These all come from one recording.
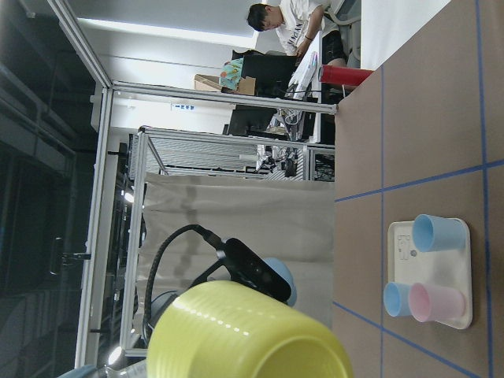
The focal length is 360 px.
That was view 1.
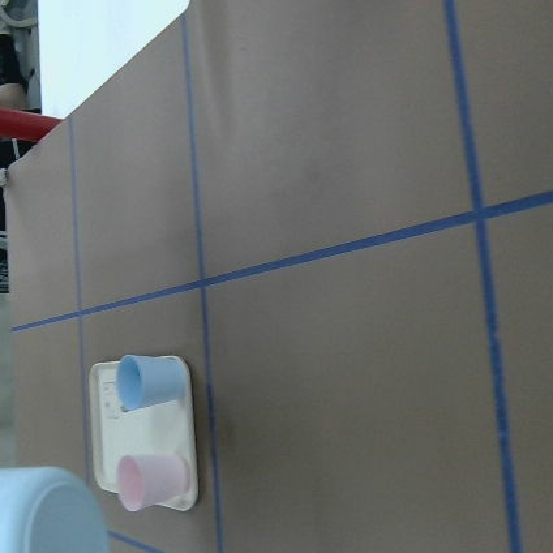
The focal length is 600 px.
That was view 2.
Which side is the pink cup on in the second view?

Left.

